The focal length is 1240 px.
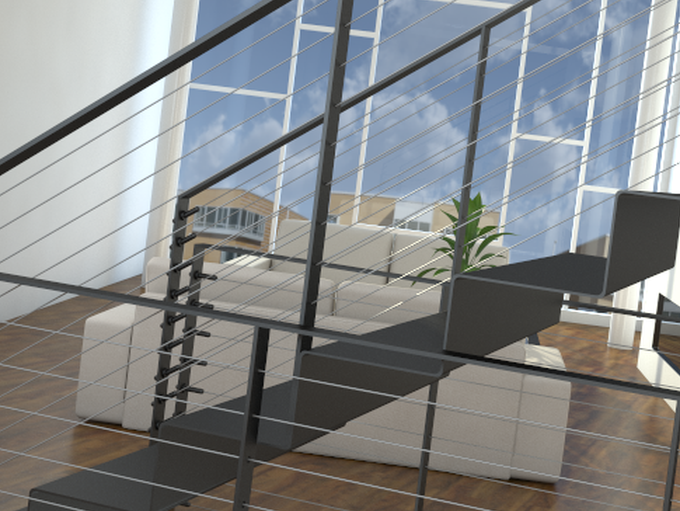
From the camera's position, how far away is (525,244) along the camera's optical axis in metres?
8.44

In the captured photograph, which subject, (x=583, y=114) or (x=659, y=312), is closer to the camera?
(x=659, y=312)

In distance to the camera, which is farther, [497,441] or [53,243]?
[53,243]

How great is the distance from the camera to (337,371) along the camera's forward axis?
226cm

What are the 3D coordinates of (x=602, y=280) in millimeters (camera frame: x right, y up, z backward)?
(468, -44, -2198)

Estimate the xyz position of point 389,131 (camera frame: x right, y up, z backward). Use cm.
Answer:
(34, 85, -847)

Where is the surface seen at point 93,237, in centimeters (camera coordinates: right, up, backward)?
(-139, 10, -714)

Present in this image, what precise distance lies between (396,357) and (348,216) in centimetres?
643

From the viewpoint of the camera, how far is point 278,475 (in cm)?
381

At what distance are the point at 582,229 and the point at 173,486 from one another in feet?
21.2

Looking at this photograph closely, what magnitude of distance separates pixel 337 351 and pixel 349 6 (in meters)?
0.58

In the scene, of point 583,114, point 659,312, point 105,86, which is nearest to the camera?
point 659,312

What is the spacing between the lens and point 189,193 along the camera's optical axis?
315cm

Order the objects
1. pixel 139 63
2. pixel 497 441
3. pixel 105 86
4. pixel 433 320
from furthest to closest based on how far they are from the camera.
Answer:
1. pixel 139 63
2. pixel 105 86
3. pixel 497 441
4. pixel 433 320

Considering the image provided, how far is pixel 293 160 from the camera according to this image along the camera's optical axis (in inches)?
337

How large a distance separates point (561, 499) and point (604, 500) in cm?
15

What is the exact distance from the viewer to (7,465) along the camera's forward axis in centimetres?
361

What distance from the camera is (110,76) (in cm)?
702

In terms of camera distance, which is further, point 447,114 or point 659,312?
point 447,114

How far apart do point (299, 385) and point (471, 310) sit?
1.04ft

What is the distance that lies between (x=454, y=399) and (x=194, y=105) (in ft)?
16.4

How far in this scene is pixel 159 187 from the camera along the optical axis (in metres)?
7.58

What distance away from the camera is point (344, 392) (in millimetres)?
2310
